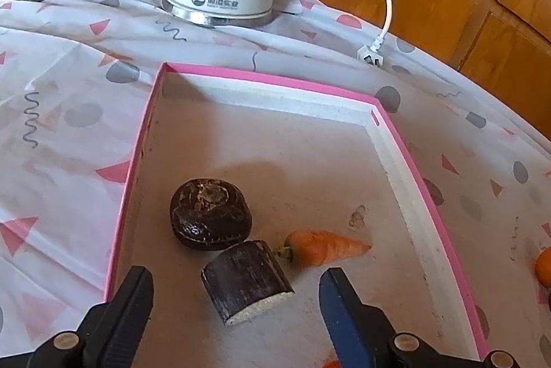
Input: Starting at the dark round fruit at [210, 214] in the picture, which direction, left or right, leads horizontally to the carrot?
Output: right
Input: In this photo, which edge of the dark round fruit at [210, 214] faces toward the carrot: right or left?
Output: right
